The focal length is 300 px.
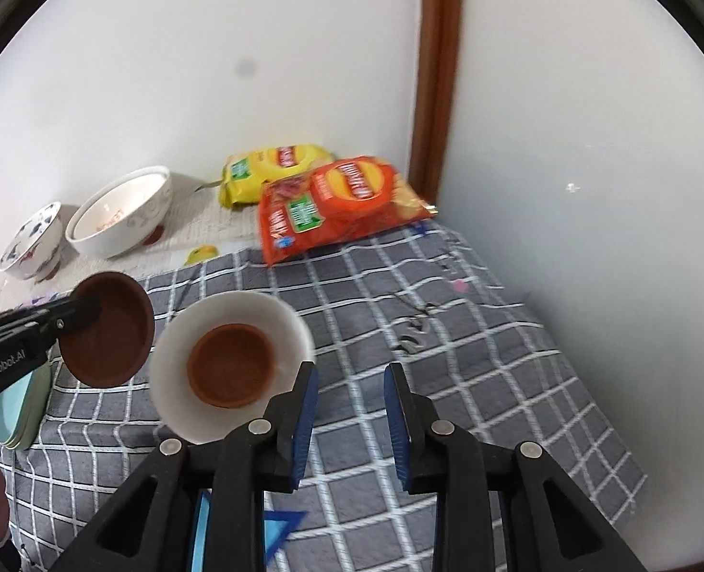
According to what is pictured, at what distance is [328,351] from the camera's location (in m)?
0.242

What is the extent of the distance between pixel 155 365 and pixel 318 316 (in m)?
0.147

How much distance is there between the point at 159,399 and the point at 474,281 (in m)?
0.315

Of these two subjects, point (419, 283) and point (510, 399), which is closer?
point (510, 399)

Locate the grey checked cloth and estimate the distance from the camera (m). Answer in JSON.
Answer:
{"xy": [441, 328], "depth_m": 0.245}

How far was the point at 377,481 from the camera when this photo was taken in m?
0.174

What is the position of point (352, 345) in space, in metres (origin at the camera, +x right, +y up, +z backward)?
(0.000, -0.050, -0.244)

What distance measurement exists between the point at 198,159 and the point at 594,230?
1.953 feet

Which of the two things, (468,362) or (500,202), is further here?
(500,202)

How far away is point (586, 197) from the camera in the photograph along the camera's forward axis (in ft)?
0.816

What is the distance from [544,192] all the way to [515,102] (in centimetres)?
13.3

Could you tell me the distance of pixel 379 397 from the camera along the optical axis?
0.219 m

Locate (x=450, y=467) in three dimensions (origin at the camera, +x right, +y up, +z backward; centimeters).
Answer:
(2.4, -4.4, -5.9)

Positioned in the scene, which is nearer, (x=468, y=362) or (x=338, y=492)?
(x=338, y=492)

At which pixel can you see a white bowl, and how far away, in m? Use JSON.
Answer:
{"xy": [259, 315], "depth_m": 0.217}

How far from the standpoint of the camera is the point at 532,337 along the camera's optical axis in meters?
0.253

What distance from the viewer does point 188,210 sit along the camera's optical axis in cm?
40.7

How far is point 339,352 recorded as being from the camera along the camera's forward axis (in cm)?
24.0

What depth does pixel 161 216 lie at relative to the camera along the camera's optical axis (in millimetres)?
349
